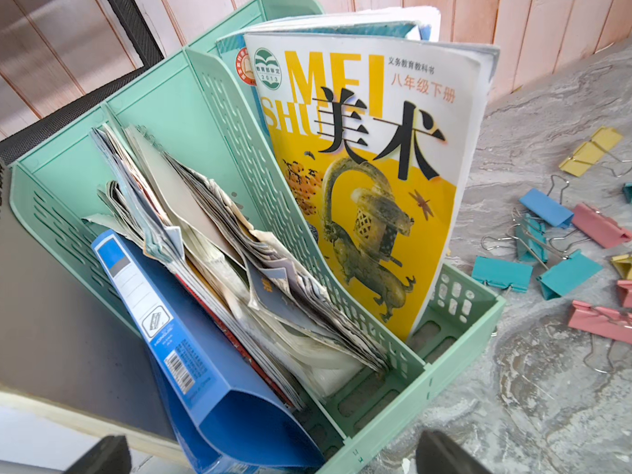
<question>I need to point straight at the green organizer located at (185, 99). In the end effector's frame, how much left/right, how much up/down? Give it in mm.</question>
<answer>left 78 mm, up 92 mm</answer>
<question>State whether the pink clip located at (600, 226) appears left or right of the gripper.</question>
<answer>right</answer>
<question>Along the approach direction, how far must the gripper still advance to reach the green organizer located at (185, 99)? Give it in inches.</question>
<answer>9.7 in</answer>
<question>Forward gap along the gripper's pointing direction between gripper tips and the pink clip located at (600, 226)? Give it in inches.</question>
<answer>9.4 in</answer>
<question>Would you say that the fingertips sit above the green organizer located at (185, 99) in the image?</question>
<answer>no</answer>
